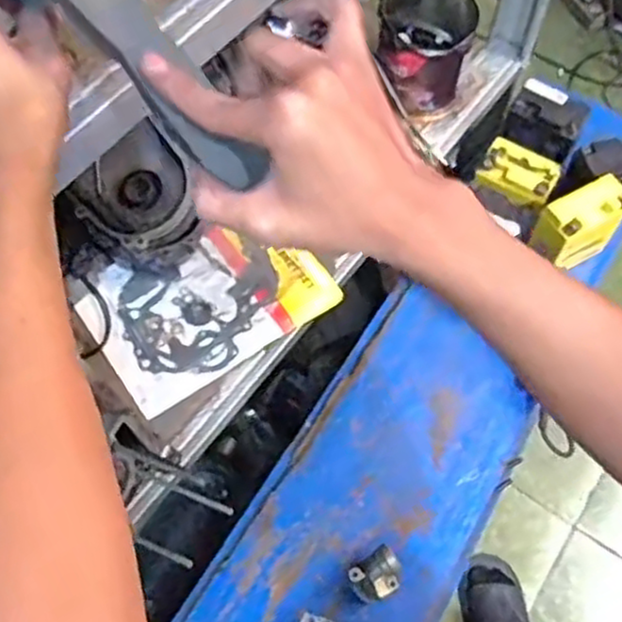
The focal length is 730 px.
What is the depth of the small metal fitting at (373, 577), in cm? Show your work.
Endpoints: (353, 592), (398, 561)
Real size ≈ 6.6 cm
Size in pixels = √((398 - 353)² + (592 - 561)²) = 55 px
Depth = focal length · real size / size in pixels = 730 · 6.6 / 55 = 87.6 cm
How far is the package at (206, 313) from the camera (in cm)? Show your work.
Endpoints: (116, 377), (312, 256)
Real size ≈ 32.3 cm
Size in pixels = √((312 - 116)² + (377 - 256)²) = 230 px
Depth = focal length · real size / size in pixels = 730 · 32.3 / 230 = 102.5 cm
